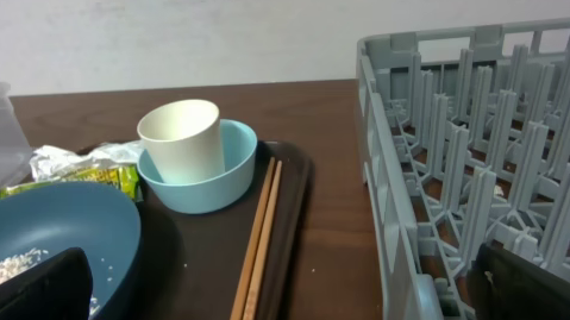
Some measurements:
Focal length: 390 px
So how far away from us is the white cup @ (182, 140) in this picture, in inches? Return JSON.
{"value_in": 12.8}

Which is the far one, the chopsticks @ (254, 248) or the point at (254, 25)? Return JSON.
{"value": "point at (254, 25)"}

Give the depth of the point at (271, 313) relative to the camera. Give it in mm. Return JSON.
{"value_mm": 274}

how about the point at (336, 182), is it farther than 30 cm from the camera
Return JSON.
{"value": true}

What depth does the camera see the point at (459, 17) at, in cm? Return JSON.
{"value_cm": 53.3}

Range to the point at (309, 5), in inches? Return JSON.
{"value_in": 21.8}

